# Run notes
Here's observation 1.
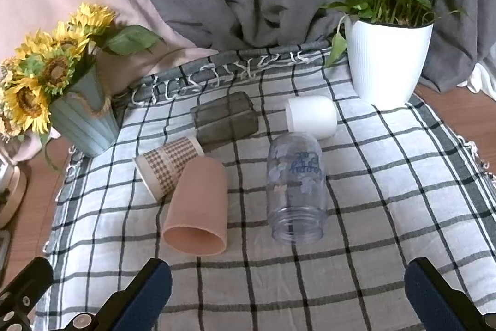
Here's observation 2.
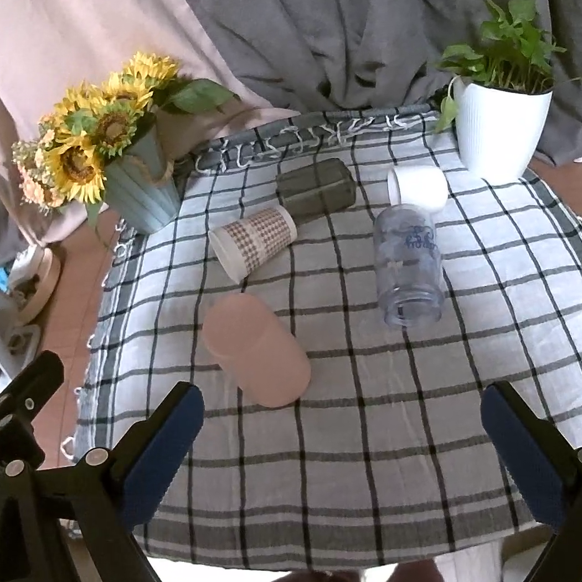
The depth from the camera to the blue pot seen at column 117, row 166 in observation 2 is 367 mm.
